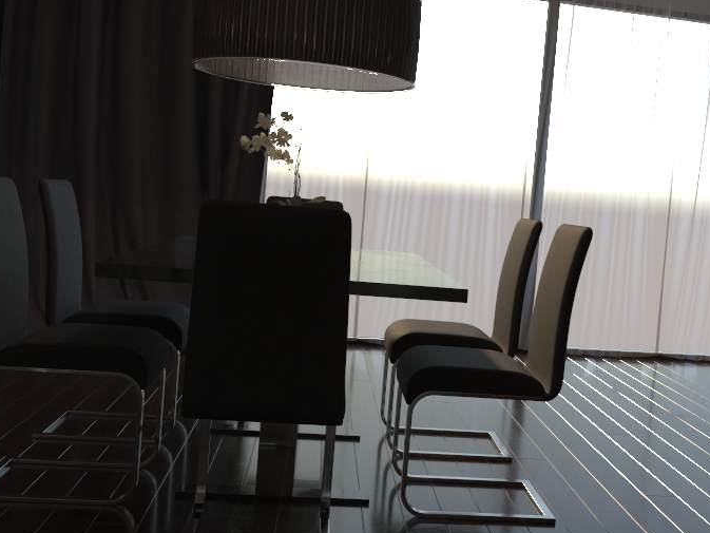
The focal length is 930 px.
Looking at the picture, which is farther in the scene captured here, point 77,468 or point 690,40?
point 690,40

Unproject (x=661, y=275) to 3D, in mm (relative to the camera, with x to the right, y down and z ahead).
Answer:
(2198, 70, 6481)

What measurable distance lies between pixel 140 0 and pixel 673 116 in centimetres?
364

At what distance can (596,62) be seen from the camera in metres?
6.24

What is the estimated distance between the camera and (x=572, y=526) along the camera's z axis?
2.96 m

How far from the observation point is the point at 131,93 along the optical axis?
571 cm

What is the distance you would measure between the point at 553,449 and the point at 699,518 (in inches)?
34.3

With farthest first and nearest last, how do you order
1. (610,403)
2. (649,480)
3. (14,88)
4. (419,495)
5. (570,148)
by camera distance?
1. (570,148)
2. (14,88)
3. (610,403)
4. (649,480)
5. (419,495)

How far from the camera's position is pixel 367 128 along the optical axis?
6116mm

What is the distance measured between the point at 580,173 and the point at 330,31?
12.1 feet

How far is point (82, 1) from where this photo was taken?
559 cm

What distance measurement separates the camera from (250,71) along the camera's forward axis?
342cm

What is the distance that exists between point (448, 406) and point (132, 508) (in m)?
2.01

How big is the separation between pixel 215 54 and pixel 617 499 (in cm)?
208

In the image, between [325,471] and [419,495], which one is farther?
[419,495]

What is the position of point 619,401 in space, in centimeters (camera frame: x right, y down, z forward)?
(145, 74, 498)

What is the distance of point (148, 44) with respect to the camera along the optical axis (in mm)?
5761

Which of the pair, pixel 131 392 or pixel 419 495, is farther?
pixel 131 392

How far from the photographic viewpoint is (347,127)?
6130 mm

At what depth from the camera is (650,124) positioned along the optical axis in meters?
6.33

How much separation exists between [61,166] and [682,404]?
387 centimetres

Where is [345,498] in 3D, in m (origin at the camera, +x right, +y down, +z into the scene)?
(-0.03, 0.76, 3.07)

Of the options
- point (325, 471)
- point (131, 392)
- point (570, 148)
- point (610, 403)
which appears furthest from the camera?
point (570, 148)
